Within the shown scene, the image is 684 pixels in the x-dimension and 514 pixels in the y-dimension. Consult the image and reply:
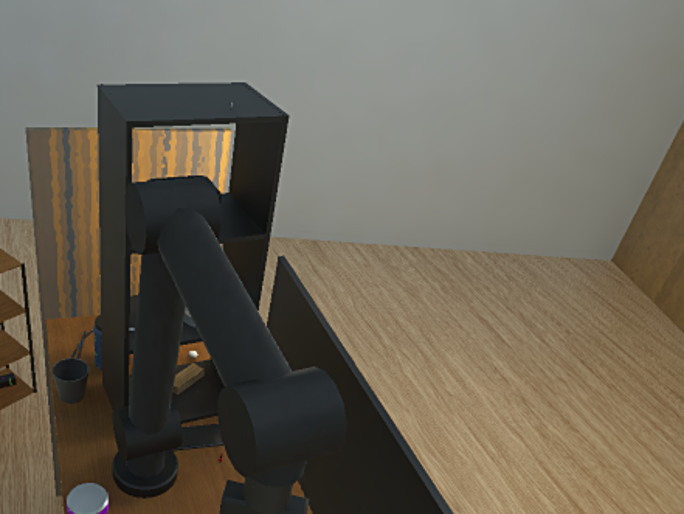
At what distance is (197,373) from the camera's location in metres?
1.642

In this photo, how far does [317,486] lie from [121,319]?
2.689 ft

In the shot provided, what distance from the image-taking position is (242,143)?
1.409 metres

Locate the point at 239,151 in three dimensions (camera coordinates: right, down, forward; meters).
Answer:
(-0.225, -0.229, 1.427)

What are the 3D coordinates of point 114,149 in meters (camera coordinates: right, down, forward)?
(-0.421, -0.200, 1.178)

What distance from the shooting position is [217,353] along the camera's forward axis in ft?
2.641

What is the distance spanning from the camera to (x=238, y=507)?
0.815m

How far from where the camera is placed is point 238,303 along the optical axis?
838mm

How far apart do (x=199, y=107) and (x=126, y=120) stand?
0.160 m

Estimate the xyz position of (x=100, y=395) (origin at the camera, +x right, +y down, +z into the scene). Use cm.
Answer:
(-60.6, 34.3, 154.2)

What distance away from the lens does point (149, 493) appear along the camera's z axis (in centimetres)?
130.0

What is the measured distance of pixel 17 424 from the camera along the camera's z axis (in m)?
2.488

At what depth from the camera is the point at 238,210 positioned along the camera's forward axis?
143.4cm

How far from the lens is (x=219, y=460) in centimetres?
144.2
